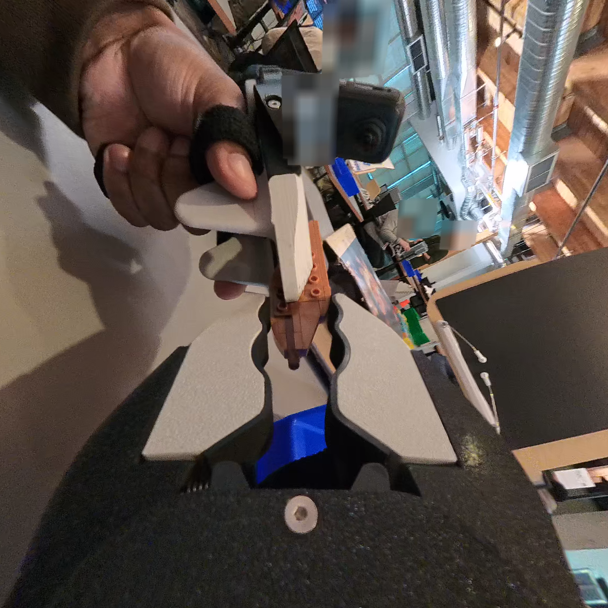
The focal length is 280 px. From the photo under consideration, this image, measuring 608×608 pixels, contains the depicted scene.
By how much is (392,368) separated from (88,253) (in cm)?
19.6

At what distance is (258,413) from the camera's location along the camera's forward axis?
7.1cm

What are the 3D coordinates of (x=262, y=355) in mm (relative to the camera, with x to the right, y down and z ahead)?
(-15, 18, 101)

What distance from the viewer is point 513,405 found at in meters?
0.479

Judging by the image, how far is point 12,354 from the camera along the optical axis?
0.418 ft

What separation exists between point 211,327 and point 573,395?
612 mm

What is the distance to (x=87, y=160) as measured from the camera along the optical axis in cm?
21.2

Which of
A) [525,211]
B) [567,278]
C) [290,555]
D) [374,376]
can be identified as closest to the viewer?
[290,555]

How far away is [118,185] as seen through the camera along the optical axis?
16.5cm

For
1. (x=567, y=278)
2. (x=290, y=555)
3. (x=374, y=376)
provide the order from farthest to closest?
(x=567, y=278) > (x=374, y=376) > (x=290, y=555)

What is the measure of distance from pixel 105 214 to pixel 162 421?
19.6 cm

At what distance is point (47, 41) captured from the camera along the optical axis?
0.510 ft

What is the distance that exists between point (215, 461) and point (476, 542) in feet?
0.167

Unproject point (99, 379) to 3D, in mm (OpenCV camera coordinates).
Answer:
(-113, 41, 153)

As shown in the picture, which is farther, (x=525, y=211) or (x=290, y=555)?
(x=525, y=211)

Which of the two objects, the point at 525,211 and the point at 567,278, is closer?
the point at 567,278

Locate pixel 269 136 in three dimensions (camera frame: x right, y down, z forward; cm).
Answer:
(-1.7, -8.0, 14.0)

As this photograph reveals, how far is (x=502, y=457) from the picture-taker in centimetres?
6.3

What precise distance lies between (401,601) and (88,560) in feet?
0.156

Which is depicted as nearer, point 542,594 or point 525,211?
point 542,594

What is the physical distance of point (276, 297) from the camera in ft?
0.437

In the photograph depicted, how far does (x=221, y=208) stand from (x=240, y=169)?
1.9cm

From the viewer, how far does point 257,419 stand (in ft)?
0.227
